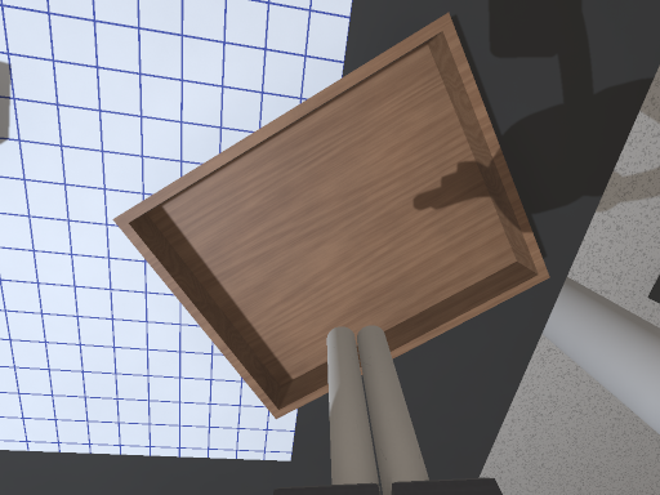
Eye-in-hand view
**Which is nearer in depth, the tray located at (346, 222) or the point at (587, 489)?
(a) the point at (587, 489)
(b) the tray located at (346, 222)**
b

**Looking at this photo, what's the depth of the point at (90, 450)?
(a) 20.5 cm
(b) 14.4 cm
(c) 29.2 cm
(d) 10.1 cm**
c

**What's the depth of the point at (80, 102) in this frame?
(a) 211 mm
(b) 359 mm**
a

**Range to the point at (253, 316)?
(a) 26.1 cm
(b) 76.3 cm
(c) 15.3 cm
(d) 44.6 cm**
a

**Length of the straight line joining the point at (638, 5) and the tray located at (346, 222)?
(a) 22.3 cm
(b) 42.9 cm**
a

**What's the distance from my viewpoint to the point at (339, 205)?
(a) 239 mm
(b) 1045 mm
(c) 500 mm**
a

